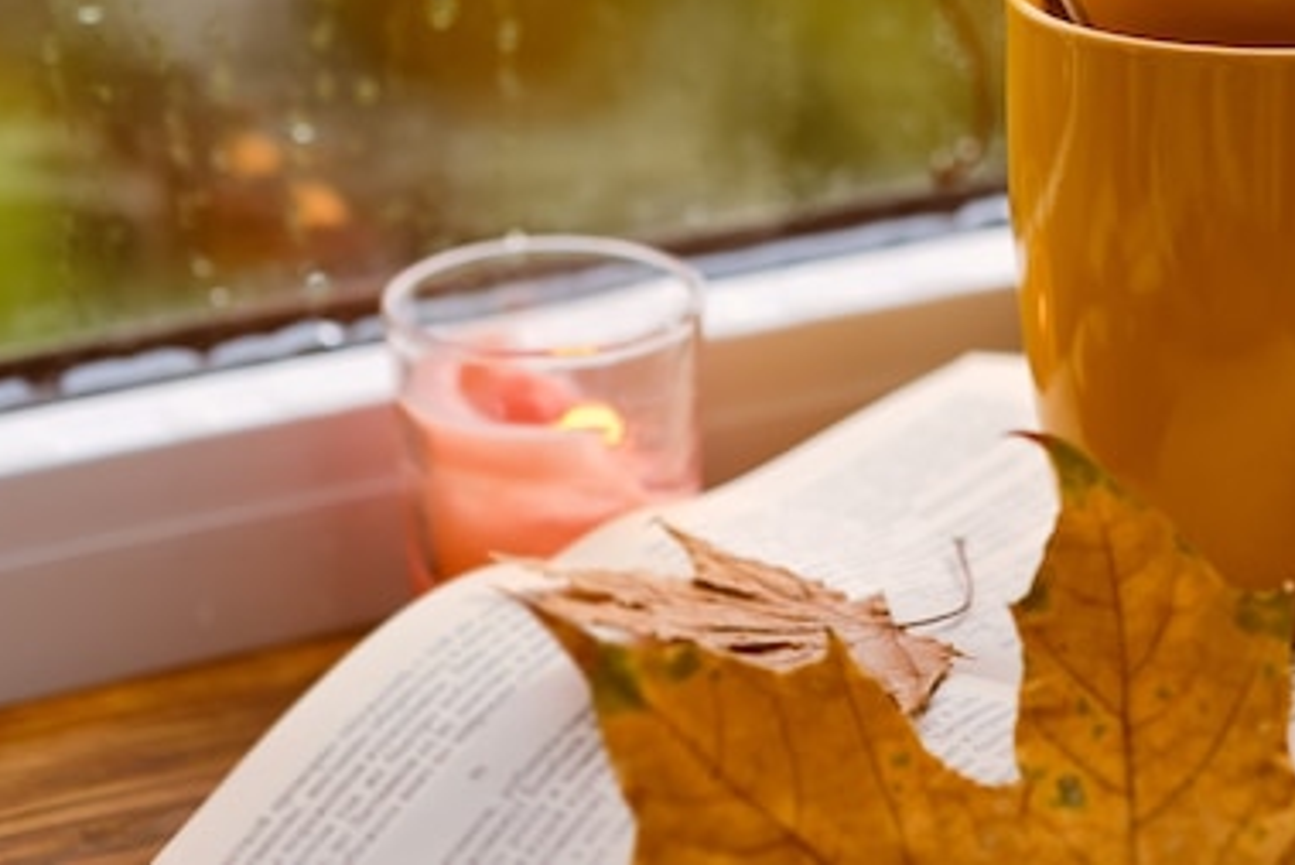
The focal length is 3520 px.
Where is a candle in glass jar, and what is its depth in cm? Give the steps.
Pixel: (541, 391)
Opposite edges: (418, 582), (644, 247)
Span in pixels = √((644 - 418)² + (582 - 247)²) = 404 px
True span ≈ 7.1 cm
Distance = focal length · true span / span in pixels = 3520 · 7.1 / 404 = 61.9 cm
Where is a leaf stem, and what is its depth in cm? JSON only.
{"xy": [941, 5], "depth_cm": 73.0}
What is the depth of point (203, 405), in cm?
64.9
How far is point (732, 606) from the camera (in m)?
0.55
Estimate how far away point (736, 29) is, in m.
0.71
